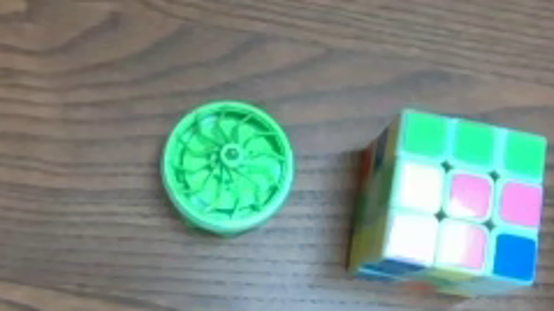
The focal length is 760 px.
Set the gripper width for the green round disc at (x=228, y=152): how wide is it? In meters, please. A rough figure will do.
Answer:
0.05 m.
